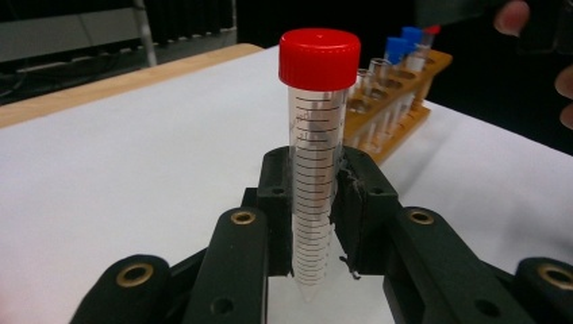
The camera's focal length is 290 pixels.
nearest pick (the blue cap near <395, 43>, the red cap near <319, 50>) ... The red cap.
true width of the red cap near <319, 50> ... 1.8 cm.
